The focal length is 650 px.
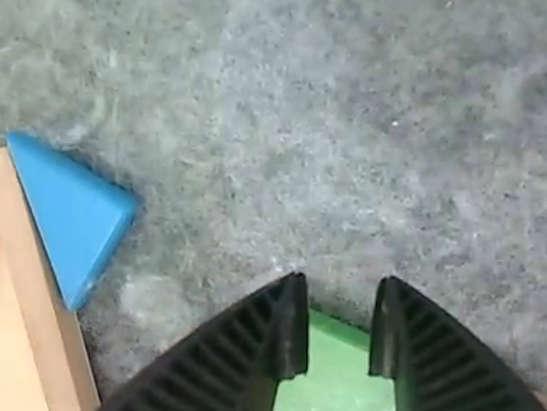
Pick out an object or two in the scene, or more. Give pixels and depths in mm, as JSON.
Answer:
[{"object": "light blue triangle", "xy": [73, 214], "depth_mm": 174}]

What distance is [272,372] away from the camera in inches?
4.62

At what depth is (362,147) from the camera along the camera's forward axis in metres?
0.158

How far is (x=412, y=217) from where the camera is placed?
6.20 inches

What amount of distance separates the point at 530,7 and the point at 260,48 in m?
0.063

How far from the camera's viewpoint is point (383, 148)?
0.156 m

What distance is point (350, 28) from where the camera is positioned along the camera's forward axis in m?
0.152

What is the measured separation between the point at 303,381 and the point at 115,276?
0.059m

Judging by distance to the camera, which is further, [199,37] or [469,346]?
[199,37]

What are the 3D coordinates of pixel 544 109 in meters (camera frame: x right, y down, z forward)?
(0.062, -0.022, 0.143)

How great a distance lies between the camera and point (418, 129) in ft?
0.501

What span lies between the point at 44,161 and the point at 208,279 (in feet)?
0.165

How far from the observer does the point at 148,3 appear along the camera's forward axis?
0.164m

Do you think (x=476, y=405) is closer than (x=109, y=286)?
Yes

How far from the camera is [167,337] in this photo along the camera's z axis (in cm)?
18.4

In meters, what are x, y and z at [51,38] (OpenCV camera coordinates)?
(-0.055, -0.042, 0.173)

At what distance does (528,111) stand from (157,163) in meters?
0.093
